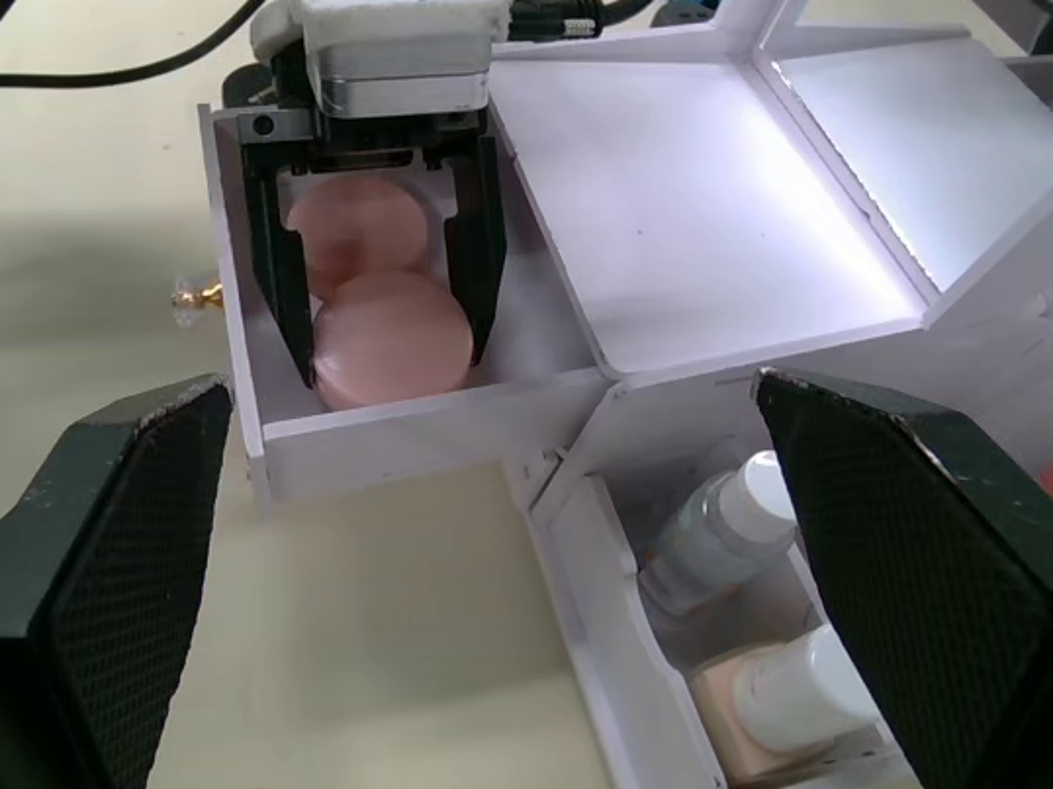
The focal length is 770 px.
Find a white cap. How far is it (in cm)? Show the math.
Location: (754, 504)
Edges: (742, 466), (766, 541)
Size in pixels = √((766 - 742)² + (541 - 466)²) = 79 px
Real size ≈ 2.2 cm
Distance from the camera = focal length · real size / size in pixels = 770 · 2.2 / 79 = 21.4 cm
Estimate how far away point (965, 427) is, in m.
0.075
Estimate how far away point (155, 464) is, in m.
0.075
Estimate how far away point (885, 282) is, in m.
0.267
